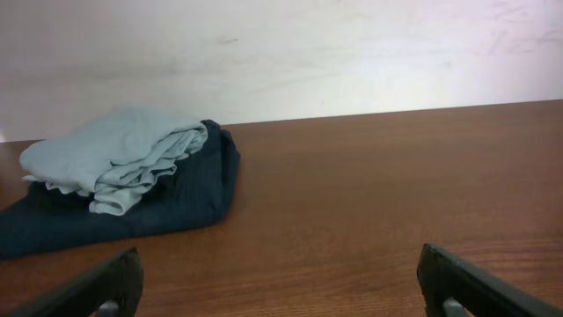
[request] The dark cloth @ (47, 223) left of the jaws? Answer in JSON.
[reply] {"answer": true}
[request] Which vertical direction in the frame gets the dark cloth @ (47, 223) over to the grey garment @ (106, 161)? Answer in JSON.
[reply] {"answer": "up"}
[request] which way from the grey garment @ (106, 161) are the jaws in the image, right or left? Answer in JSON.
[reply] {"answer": "right"}
